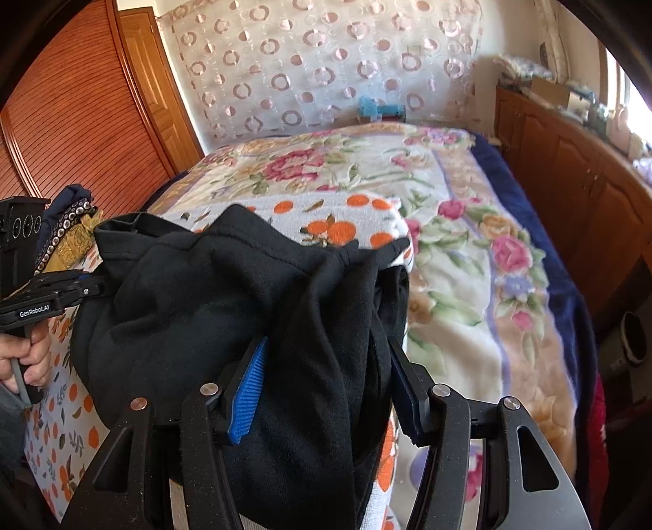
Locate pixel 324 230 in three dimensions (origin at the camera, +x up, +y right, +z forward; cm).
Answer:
(4.1, 0.0, 21.3)

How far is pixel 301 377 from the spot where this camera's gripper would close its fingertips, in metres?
0.032

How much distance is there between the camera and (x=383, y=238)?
7.69 inches

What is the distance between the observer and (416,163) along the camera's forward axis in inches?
30.58

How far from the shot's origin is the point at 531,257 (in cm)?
44.9

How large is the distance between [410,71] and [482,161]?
3.496ft

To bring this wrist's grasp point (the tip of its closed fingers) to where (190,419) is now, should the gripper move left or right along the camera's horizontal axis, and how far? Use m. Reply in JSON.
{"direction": "left", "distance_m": 0.041}

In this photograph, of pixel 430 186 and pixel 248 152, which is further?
pixel 248 152

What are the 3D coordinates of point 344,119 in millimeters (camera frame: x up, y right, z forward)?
(1187, 155, 1626)

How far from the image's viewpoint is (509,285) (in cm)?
42.3

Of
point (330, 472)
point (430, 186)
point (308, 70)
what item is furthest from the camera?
point (308, 70)

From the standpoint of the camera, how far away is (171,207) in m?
0.803

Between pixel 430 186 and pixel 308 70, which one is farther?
pixel 308 70

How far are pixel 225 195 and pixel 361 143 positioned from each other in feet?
1.926

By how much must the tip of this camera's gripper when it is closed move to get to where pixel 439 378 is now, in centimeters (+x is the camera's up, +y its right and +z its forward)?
(-12.1, 18.3, 22.3)

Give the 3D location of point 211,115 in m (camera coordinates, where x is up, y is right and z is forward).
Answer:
(1.391, -0.957, 1.680)

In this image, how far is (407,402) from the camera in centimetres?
7.7

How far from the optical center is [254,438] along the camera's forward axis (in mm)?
85

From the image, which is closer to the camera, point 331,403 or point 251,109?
point 331,403

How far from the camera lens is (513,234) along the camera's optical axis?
0.499m

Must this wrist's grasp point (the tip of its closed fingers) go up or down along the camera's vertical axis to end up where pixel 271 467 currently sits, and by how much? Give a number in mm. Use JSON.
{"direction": "down", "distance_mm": 37}

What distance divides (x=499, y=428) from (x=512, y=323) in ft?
1.441

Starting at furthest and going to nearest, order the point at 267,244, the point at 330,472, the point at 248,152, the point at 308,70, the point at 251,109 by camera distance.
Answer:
the point at 251,109 → the point at 308,70 → the point at 248,152 → the point at 267,244 → the point at 330,472

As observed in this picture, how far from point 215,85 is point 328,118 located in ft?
3.233

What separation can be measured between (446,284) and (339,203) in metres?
0.318

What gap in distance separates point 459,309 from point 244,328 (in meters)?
0.402

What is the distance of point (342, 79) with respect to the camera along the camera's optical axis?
1.375m
